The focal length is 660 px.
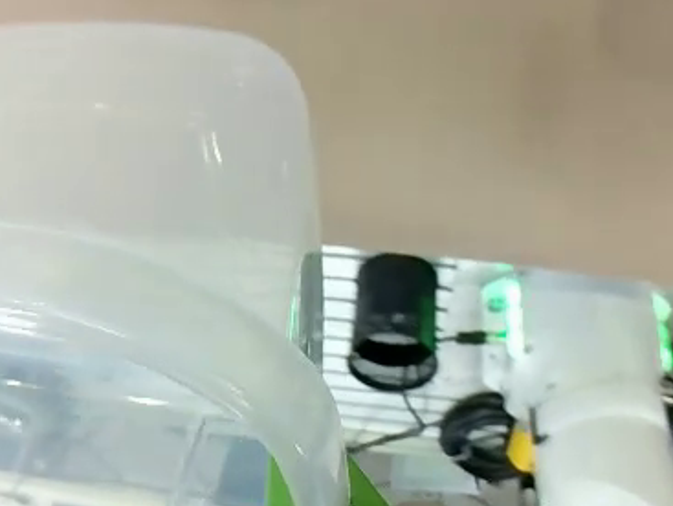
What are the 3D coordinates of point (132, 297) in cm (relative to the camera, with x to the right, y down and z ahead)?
(-3.3, 0.7, 10.3)

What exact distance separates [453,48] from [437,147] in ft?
0.20

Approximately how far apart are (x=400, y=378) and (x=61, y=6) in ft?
1.34

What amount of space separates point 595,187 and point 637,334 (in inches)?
7.94

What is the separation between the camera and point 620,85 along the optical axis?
312 millimetres

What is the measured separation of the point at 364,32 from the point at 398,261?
0.31 meters

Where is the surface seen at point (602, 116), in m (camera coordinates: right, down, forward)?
(0.139, -0.073, 0.326)

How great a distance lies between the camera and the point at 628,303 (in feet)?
1.69

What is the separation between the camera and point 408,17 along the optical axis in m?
0.30

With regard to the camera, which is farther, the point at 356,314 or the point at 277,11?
the point at 356,314

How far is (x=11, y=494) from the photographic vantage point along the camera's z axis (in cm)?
22.6

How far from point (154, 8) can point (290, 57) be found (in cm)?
7.2

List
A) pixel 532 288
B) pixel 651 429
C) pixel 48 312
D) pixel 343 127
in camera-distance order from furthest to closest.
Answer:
pixel 532 288
pixel 651 429
pixel 343 127
pixel 48 312

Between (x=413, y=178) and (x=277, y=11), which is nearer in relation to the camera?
(x=277, y=11)

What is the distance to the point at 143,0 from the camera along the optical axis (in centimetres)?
30.5

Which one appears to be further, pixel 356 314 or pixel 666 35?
pixel 356 314

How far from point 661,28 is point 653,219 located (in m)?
0.12

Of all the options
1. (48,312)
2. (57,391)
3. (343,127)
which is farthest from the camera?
(343,127)

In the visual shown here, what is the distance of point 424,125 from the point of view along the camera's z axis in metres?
0.34

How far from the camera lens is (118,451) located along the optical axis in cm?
23.4

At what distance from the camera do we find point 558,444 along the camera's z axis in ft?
1.48

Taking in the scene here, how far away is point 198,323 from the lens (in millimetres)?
106

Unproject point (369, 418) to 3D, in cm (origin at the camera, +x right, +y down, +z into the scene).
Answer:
(4.1, 20.0, 79.0)
